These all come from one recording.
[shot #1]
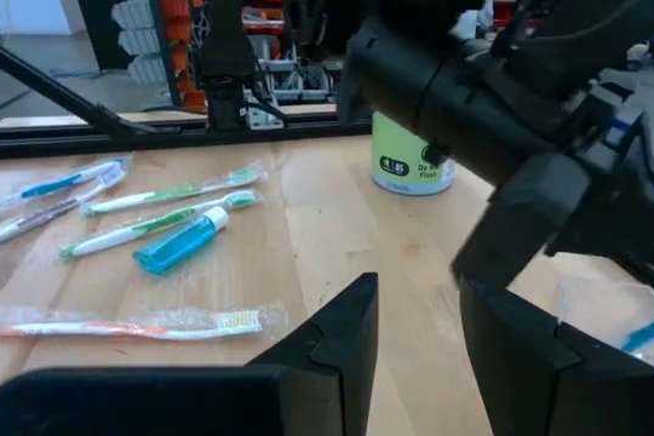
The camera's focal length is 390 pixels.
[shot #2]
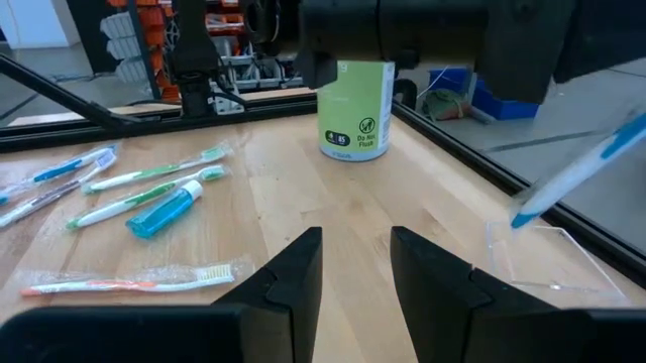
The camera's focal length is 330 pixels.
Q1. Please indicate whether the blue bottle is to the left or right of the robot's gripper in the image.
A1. left

